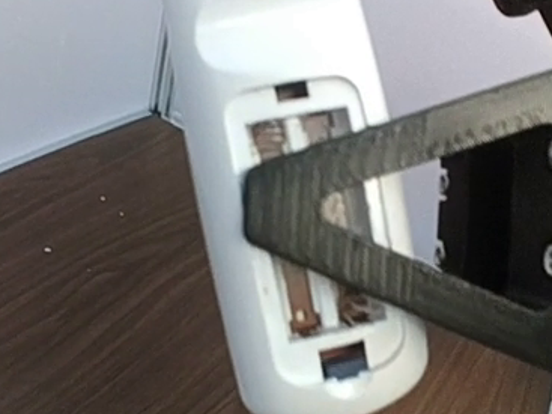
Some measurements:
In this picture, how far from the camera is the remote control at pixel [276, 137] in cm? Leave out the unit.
10
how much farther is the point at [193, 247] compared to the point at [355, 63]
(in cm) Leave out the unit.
46
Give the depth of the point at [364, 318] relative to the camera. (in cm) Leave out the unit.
11
